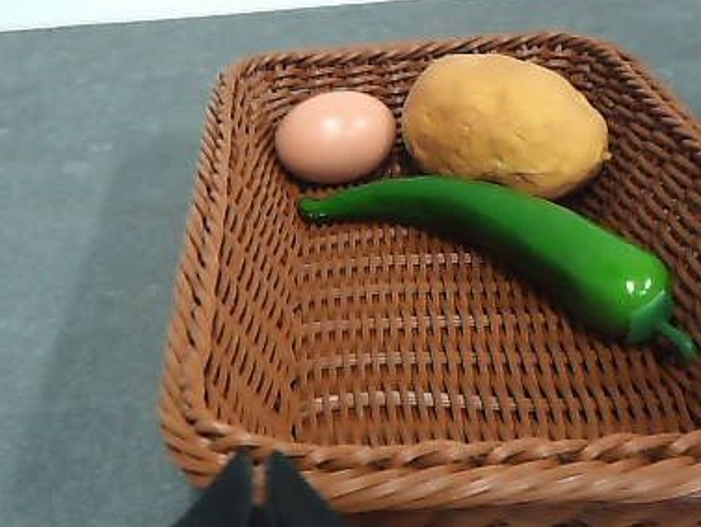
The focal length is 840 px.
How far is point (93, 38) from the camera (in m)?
0.68
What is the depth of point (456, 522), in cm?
22.4
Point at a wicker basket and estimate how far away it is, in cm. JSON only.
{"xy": [264, 295], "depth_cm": 31.1}
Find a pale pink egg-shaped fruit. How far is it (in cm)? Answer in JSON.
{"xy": [333, 136], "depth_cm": 39.2}
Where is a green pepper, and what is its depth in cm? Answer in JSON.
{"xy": [525, 243], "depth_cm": 31.7}
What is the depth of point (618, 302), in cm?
28.8
